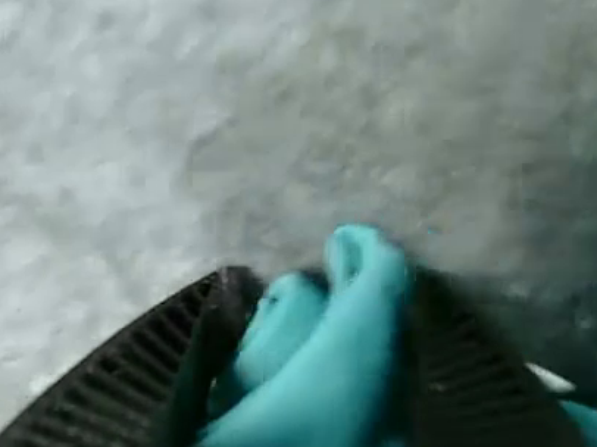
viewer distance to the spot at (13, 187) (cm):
11.1
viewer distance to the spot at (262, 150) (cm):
11.0
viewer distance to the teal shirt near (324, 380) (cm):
10.4
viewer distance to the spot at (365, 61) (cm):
10.4
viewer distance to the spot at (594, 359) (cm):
13.3
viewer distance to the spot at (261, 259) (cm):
11.9
